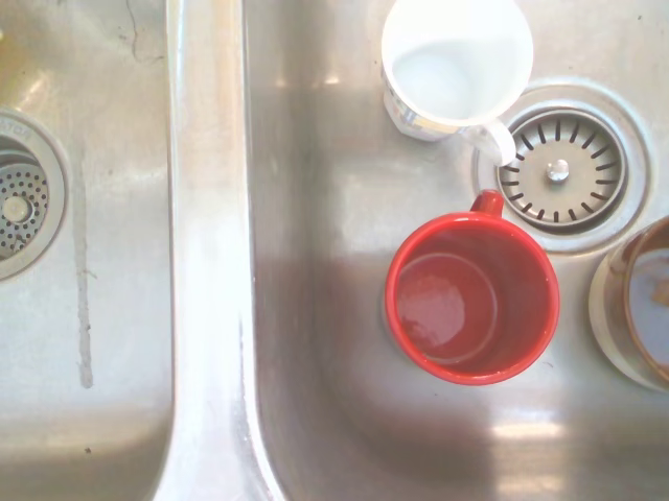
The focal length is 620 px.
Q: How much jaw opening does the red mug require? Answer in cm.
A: 9.4
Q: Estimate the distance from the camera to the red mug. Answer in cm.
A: 42.6
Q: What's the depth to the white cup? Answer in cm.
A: 40.6
